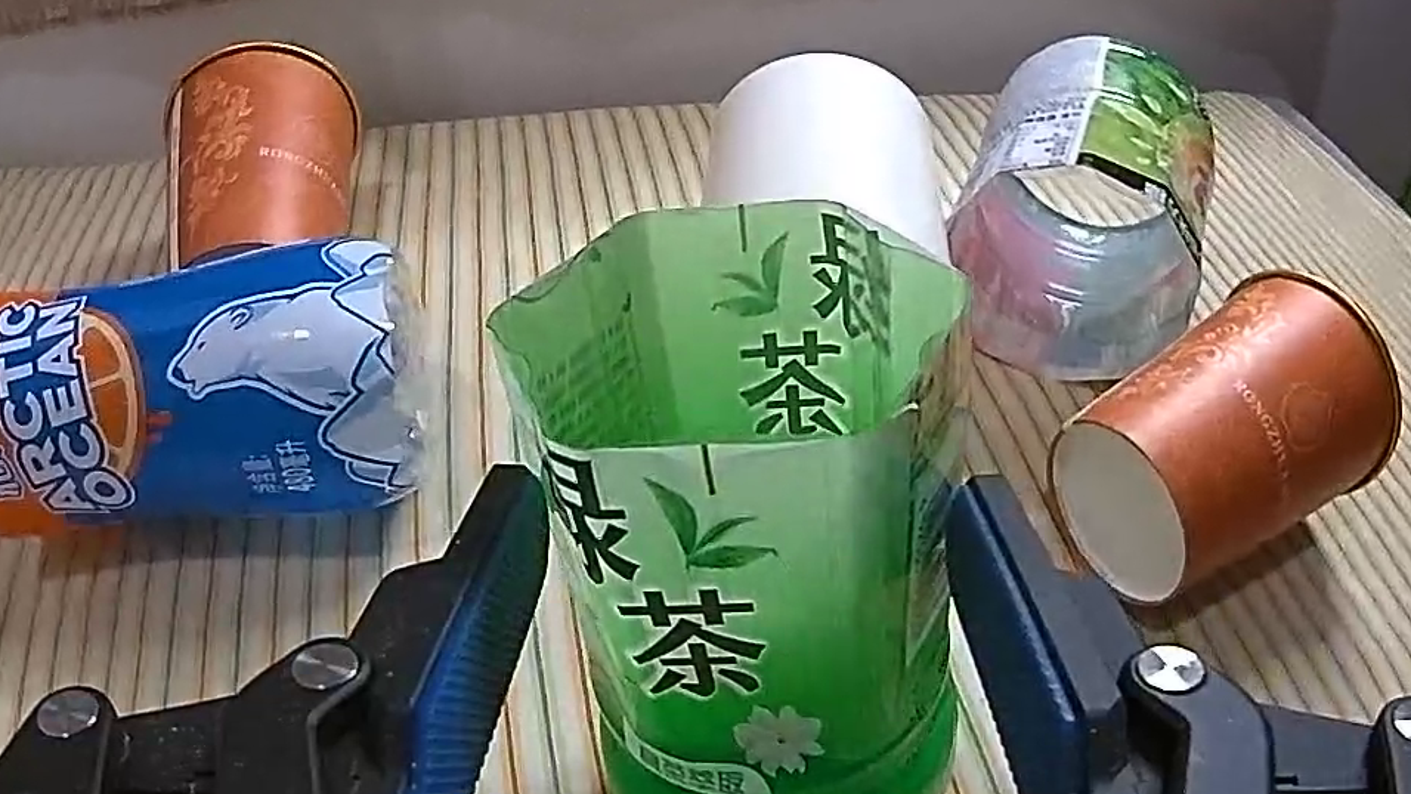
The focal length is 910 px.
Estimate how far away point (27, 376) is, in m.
0.161
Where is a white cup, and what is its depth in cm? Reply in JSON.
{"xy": [839, 129], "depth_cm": 24.8}
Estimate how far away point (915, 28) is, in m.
0.430
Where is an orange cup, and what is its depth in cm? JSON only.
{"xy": [1274, 410], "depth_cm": 19.2}
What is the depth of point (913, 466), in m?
0.095
